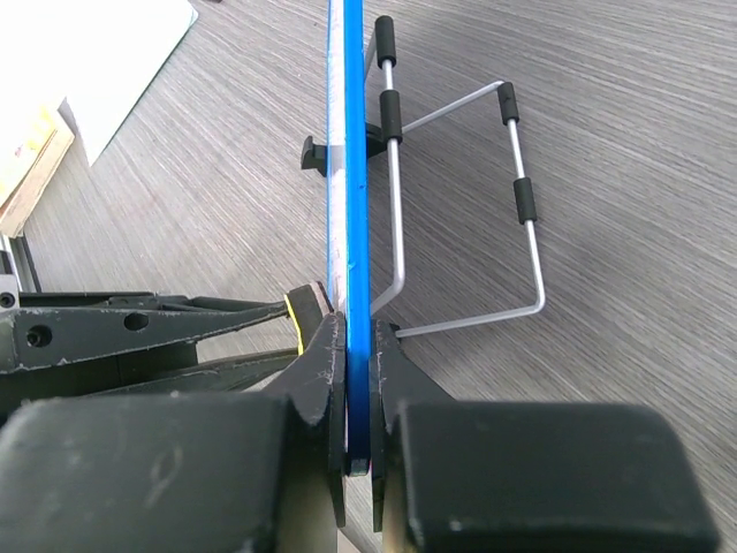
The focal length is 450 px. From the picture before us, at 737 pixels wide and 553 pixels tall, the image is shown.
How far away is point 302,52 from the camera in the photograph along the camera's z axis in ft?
1.467

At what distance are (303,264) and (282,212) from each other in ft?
0.197

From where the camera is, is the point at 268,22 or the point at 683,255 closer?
the point at 683,255

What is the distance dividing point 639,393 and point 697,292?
0.194 ft

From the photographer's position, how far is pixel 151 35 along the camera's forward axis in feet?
2.096

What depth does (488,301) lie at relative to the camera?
0.928ft

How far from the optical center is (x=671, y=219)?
0.790 ft

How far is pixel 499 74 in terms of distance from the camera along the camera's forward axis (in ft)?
1.051

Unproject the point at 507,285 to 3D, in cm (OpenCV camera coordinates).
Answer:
(8.5, 0.6, 27.9)

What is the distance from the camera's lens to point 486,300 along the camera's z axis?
28.3cm

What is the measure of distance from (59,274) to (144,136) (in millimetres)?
224

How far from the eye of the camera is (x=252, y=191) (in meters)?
0.433

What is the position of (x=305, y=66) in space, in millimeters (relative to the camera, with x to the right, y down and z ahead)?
(-63, -205, 438)

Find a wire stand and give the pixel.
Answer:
(523, 219)

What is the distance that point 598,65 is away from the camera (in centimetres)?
28.4

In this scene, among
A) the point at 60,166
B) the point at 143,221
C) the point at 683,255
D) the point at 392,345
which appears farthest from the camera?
the point at 60,166

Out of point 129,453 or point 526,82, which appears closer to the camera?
point 129,453

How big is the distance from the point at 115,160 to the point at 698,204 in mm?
646
